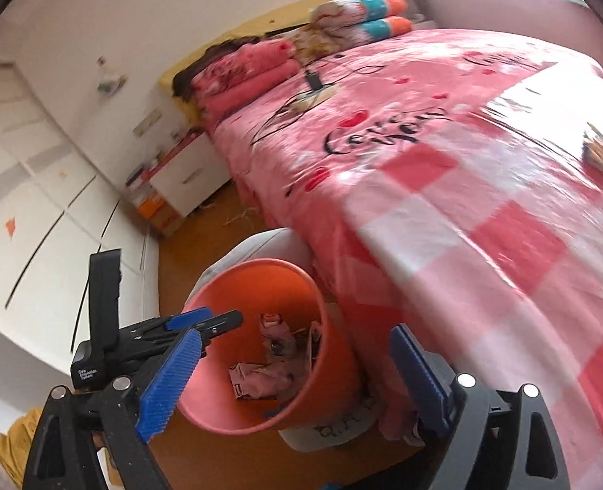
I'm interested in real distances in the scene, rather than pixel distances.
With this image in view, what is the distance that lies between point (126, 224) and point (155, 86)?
3.541 feet

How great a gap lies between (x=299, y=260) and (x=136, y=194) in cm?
168.3

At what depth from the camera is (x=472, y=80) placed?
43.8 centimetres

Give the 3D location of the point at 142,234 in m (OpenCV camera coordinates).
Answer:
(-1.200, -0.094, 1.677)

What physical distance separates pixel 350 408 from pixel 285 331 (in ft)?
0.578

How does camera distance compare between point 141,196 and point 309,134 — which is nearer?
point 309,134

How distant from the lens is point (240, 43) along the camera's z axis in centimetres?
125.5

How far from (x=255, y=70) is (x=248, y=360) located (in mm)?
1510

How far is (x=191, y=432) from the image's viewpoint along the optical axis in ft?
2.512

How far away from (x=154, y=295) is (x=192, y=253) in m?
0.362

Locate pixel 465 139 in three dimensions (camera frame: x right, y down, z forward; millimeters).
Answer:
(153, -101, 189)

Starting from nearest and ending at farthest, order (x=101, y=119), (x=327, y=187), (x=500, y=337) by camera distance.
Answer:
(x=500, y=337)
(x=327, y=187)
(x=101, y=119)

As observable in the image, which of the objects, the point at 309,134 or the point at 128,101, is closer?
the point at 309,134

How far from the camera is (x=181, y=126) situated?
1.735 metres

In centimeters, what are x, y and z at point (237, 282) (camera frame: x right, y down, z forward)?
(-8.5, 5.0, 33.5)

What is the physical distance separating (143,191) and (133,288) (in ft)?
2.427

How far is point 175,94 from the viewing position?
1.289 meters

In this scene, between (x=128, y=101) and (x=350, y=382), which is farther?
(x=128, y=101)

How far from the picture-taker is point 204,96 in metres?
1.251

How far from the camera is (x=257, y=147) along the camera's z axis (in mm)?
718

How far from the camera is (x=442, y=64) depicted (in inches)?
22.89

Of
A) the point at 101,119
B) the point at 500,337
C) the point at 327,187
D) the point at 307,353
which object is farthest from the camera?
the point at 101,119

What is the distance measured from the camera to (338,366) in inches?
9.52
